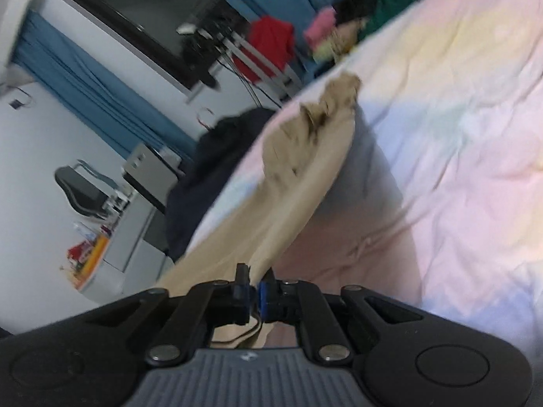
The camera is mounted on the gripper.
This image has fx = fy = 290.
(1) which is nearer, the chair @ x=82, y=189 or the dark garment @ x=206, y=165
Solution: the dark garment
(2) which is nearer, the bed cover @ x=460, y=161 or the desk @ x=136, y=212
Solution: the bed cover
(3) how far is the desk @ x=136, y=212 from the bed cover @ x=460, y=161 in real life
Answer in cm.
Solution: 156.8 centimetres
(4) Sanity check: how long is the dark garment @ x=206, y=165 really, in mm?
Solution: 468 millimetres
